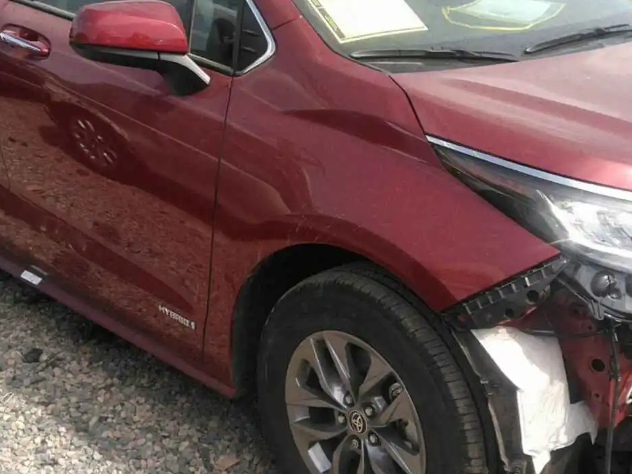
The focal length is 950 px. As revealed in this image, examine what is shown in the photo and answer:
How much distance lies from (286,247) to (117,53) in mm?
756

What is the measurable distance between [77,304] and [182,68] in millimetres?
1130

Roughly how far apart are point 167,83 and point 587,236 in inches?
53.2

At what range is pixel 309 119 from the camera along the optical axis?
2.57 meters

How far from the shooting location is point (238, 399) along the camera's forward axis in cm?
318

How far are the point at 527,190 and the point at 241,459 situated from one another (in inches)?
58.3

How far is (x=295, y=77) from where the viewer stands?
262 cm

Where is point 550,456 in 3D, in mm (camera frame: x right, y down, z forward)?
(560, 521, 2307)

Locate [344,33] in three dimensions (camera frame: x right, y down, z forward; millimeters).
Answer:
(82, -581, 2681)

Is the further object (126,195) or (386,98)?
(126,195)

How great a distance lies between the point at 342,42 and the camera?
265 cm

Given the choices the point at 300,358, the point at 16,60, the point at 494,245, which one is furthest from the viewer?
the point at 16,60

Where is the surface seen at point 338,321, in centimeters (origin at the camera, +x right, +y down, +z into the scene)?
(6, 22, 253)

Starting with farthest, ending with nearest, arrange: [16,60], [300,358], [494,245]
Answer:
[16,60] > [300,358] > [494,245]

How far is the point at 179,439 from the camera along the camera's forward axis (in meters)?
3.30

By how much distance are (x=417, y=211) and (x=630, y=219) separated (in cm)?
50

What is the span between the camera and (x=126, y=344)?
3.91 m

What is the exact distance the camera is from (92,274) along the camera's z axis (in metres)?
3.38

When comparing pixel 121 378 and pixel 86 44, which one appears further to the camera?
pixel 121 378

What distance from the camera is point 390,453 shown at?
2.55 metres

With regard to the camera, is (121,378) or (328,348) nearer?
(328,348)

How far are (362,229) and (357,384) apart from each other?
44cm

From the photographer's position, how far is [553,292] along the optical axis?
87.3 inches
